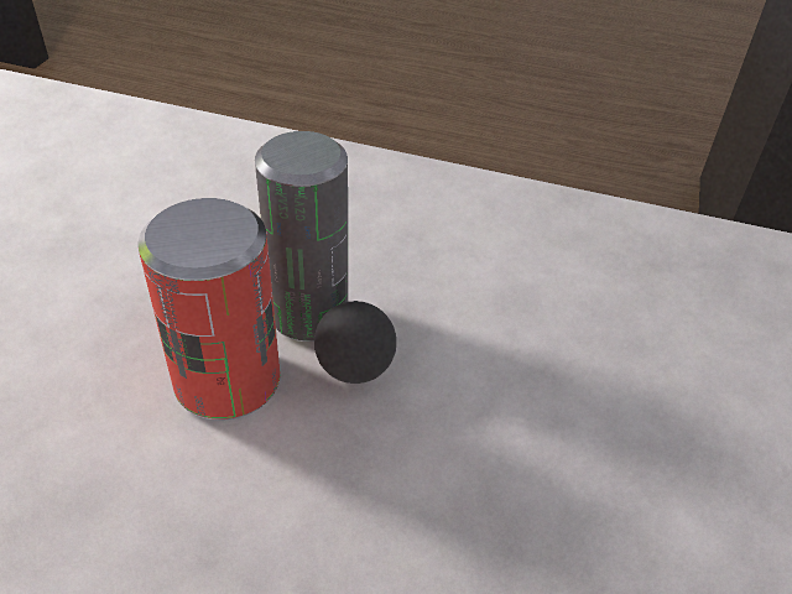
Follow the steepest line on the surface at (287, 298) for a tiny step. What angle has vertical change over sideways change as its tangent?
90 degrees
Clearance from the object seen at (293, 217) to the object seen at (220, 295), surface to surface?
0.016m
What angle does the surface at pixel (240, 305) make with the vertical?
0 degrees
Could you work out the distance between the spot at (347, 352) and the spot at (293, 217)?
0.085m
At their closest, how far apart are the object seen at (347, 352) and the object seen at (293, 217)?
0.004m
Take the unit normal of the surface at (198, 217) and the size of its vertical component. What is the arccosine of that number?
0 degrees
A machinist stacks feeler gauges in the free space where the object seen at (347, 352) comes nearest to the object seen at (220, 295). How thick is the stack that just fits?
0.022m
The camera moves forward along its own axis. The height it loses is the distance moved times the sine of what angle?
44 degrees
